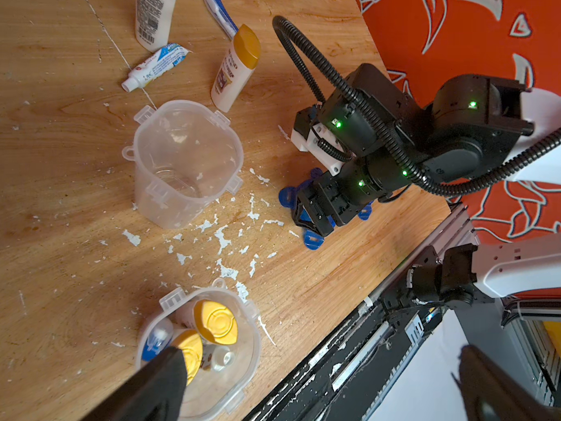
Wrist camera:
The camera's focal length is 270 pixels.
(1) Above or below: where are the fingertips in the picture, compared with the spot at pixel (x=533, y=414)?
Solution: In the picture, the fingertips are above the spot at pixel (x=533, y=414).
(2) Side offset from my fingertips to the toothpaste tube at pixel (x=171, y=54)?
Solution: 195 millimeters left, more or less.
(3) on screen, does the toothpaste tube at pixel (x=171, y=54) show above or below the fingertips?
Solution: The toothpaste tube at pixel (x=171, y=54) appears above the fingertips in the frame.
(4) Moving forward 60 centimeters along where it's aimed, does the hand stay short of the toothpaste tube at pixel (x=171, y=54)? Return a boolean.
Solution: false
